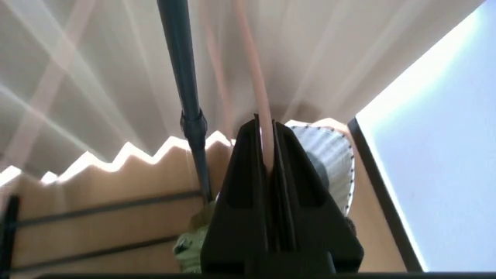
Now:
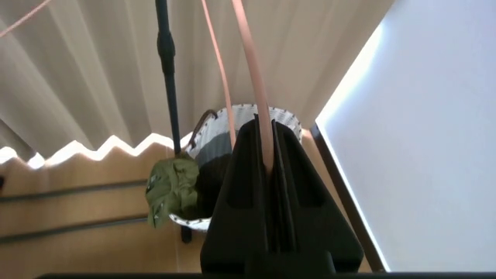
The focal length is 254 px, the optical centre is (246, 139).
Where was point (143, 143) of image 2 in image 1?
[162, 149]
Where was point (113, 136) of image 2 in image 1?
[128, 143]
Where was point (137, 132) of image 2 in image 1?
[154, 138]
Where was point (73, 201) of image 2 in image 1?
[93, 220]
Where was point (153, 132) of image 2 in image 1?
[170, 136]
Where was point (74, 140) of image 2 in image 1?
[86, 152]
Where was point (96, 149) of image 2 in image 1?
[110, 161]
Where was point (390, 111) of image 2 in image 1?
[463, 130]
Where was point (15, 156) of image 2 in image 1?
[22, 173]
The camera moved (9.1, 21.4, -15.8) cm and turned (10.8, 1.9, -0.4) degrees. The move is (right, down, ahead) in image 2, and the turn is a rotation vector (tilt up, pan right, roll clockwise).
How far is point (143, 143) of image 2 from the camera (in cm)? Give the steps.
Match in image 1: (162, 149)
Lens distortion: small
Corrected for the turn = (162, 149) rotated by (-10.8, -1.9, 0.4) degrees = (150, 198)
Parallax in y = 198 - 143 = 55 px
Pixels from centre = 198 - 139 = 59 px
Depth = (focal length * move down - pixels from centre * move ahead) / parallax = (254 * 21.4 - 59 * (-15.8)) / 55 = (5435.6 - (-932.2)) / 55 = 6367.8 / 55 = 115.8 cm
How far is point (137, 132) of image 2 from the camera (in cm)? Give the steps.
Match in image 1: (154, 138)
Lens distortion: small
Corrected for the turn = (154, 138) rotated by (-10.8, -1.9, 0.4) degrees = (142, 186)
Parallax in y = 186 - 132 = 54 px
Pixels from centre = 186 - 139 = 47 px
Depth = (focal length * move down - pixels from centre * move ahead) / parallax = (254 * 21.4 - 47 * (-15.8)) / 54 = (5435.6 - (-742.6)) / 54 = 6178.2 / 54 = 114.4 cm
